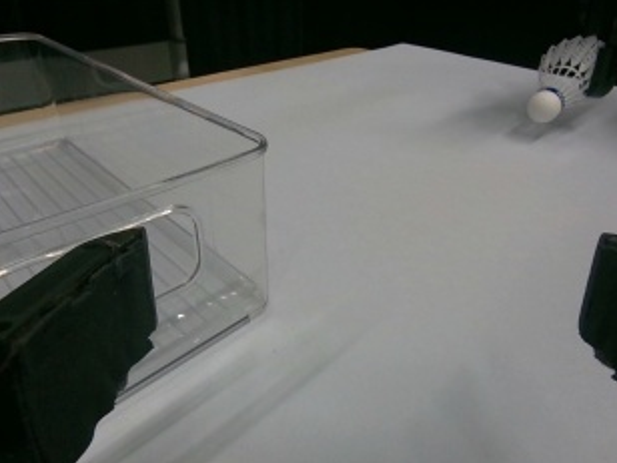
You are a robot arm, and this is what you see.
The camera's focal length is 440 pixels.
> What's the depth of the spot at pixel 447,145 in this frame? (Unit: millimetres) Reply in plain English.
363 mm from the camera.
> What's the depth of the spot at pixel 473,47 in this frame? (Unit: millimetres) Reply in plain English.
815 mm from the camera.
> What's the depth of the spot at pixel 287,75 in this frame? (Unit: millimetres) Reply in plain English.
516 mm from the camera.
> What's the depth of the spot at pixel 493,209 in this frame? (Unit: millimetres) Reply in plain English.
277 mm from the camera.
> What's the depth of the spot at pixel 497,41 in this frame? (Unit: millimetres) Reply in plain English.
766 mm from the camera.
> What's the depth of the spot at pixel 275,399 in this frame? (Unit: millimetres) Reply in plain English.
161 mm from the camera.
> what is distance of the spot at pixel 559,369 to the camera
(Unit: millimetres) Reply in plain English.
Looks like 172 mm.
